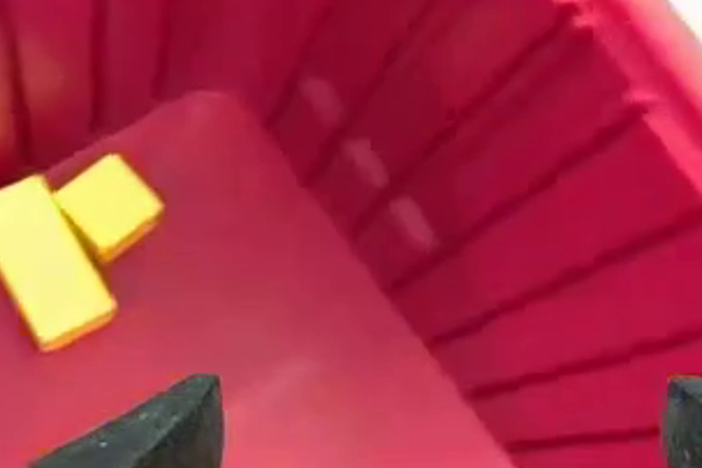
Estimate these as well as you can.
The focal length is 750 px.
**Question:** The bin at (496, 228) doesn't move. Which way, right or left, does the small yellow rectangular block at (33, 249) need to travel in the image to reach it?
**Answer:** Right

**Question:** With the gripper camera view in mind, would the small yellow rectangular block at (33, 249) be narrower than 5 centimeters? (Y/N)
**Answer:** Y

